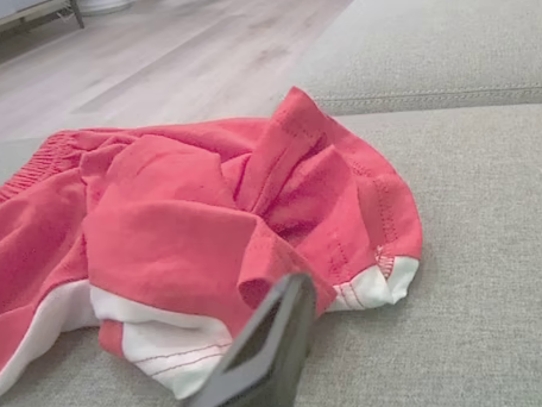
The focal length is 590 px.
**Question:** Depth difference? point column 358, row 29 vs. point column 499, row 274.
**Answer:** 21.3 inches.

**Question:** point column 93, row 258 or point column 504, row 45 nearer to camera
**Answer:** Point column 93, row 258.

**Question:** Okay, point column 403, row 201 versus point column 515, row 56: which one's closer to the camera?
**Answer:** Point column 403, row 201.

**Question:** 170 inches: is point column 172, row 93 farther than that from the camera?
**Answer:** Nope.

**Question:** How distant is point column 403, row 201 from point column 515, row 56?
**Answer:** 16.5 inches.

